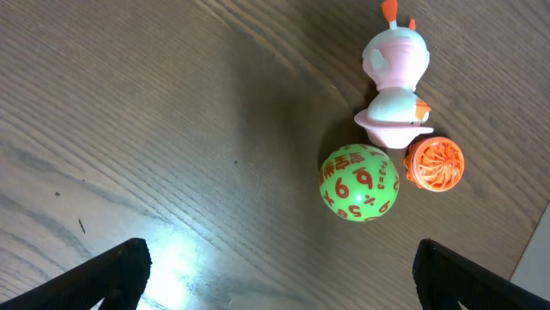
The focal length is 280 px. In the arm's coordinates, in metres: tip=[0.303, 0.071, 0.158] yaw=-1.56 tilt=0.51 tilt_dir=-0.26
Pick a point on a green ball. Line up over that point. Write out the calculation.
Green ball: at (357, 176)
Where the gripper would land: (248, 196)
Gap right in the image ≈ 0.078 m
Gap up in the image ≈ 0.022 m
Image right, in the arm's axes = (cos(yaw), sin(yaw)) = (cos(-1.56), sin(-1.56)) = (0.011, -1.000)
Image up, in the arm's axes = (-sin(yaw), cos(yaw)) = (1.000, 0.011)
Move = gap right × image right + gap up × image up = 0.078 × (0.011, -1.000) + 0.022 × (1.000, 0.011) = (0.023, -0.078) m
New position = tip + move = (0.303, 0.071) + (0.023, -0.078) = (0.326, -0.007) m
Distance to move = √(0.023² + (-0.078)²) = 0.081 m
Already lined up (within 0.02 m)? 0.081 ≥ 0.02, so no
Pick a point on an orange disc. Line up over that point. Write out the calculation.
Orange disc: at (434, 159)
Where the gripper would land: (248, 196)
Gap right in the image ≈ 0.171 m
Gap up in the image ≈ 0.036 m
Image right, in the arm's axes = (cos(yaw), sin(yaw)) = (cos(-1.56), sin(-1.56)) = (0.011, -1.000)
Image up, in the arm's axes = (-sin(yaw), cos(yaw)) = (1.000, 0.011)
Move = gap right × image right + gap up × image up = 0.171 × (0.011, -1.000) + 0.036 × (1.000, 0.011) = (0.038, -0.171) m
New position = tip + move = (0.303, 0.071) + (0.038, -0.171) = (0.341, -0.100) m
Distance to move = √(0.038² + (-0.171)²) = 0.175 m
Already lined up (within 0.02 m)? 0.175 ≥ 0.02, so no
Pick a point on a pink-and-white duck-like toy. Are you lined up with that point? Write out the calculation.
Pink-and-white duck-like toy: at (396, 54)
Where the gripper would land: (248, 196)
Gap right in the image ≈ 0.119 m
Gap up in the image ≈ 0.124 m
Image right, in the arm's axes = (cos(yaw), sin(yaw)) = (cos(-1.56), sin(-1.56)) = (0.011, -1.000)
Image up, in the arm's axes = (-sin(yaw), cos(yaw)) = (1.000, 0.011)
Move = gap right × image right + gap up × image up = 0.119 × (0.011, -1.000) + 0.124 × (1.000, 0.011) = (0.125, -0.118) m
New position = tip + move = (0.303, 0.071) + (0.125, -0.118) = (0.428, -0.047) m
Distance to move = √(0.125² + (-0.118)²) = 0.172 m
Lined up (within 0.02 m)? 0.172 ≥ 0.02, so no
